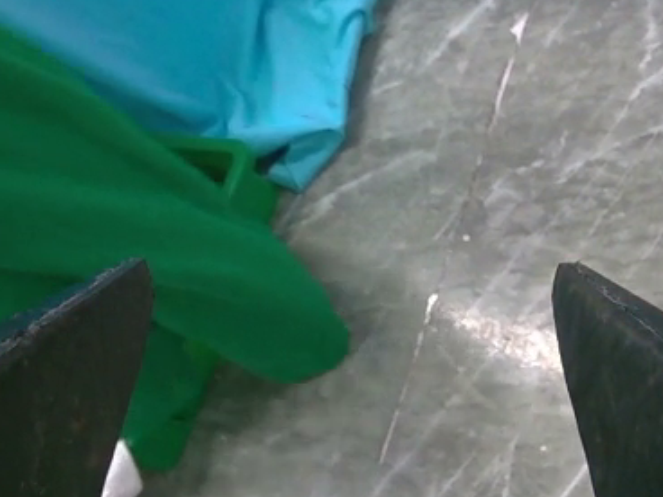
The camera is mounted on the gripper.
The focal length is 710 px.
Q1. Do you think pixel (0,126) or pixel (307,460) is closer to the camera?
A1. pixel (0,126)

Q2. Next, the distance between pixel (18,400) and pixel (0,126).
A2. 9.7 inches

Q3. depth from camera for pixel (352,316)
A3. 19.0 inches

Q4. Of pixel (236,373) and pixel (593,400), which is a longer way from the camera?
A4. pixel (236,373)

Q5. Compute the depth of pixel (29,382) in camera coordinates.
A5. 4.1 inches

